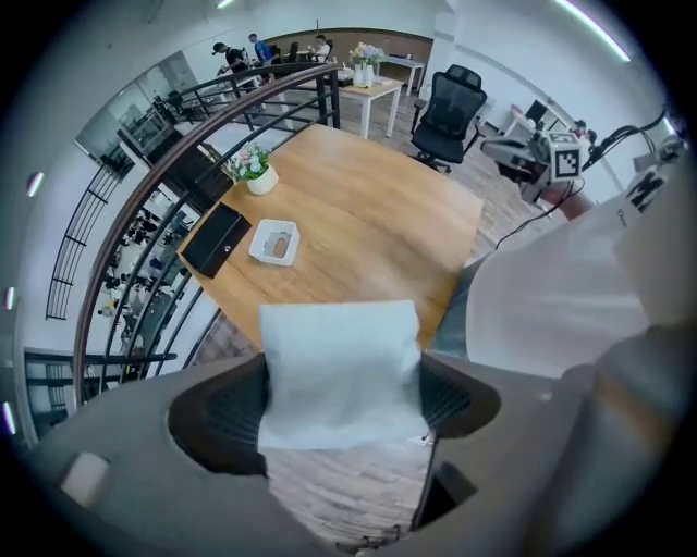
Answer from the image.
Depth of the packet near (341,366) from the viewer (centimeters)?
7.5cm.
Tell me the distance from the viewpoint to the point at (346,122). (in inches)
76.8in.
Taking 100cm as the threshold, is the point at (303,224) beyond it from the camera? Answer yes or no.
No.
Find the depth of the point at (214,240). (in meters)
0.470m.
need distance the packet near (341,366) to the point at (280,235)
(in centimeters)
55.5cm.
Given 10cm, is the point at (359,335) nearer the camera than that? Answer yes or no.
Yes.
